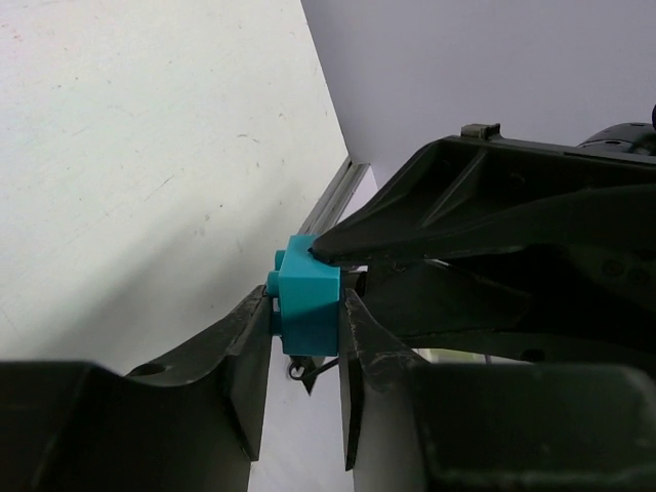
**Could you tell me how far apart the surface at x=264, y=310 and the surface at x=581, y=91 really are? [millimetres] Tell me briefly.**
distance from the surface at x=264, y=310 to the surface at x=581, y=91 is roughly 603 mm

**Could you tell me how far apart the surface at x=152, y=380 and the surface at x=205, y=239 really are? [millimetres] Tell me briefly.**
distance from the surface at x=152, y=380 to the surface at x=205, y=239 is roughly 316 mm

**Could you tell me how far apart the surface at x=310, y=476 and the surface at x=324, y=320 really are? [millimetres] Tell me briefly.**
distance from the surface at x=310, y=476 to the surface at x=324, y=320 is roughly 466 mm

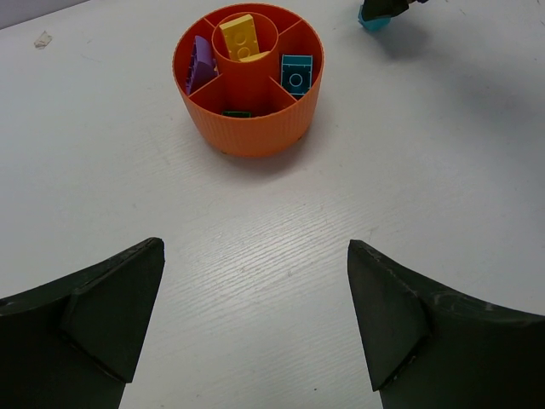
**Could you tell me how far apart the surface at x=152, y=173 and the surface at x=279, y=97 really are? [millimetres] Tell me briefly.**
distance from the surface at x=152, y=173 to the surface at x=279, y=97 is roughly 175 mm

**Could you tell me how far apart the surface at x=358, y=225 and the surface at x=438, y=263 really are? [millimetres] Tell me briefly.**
distance from the surface at x=358, y=225 to the surface at x=438, y=263 is roughly 89 mm

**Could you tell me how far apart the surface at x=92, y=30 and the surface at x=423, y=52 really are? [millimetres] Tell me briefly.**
distance from the surface at x=92, y=30 to the surface at x=423, y=52 is roughly 466 mm

